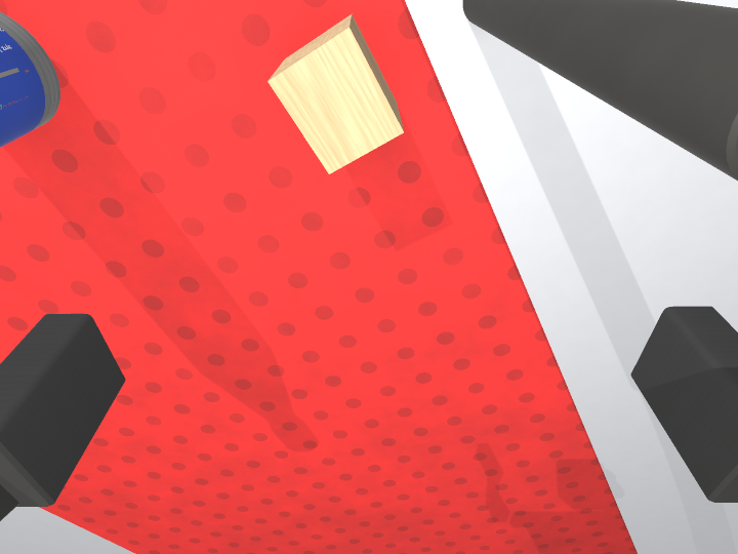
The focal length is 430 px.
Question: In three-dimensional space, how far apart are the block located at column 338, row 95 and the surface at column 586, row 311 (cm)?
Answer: 144.9cm

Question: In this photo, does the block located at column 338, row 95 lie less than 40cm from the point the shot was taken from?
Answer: yes

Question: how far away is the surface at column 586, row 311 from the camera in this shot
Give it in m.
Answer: 1.433m

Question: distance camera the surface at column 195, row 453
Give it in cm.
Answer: 46.9cm

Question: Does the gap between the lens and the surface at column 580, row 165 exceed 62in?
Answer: no

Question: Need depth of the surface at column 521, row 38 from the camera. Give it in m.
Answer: 0.584m

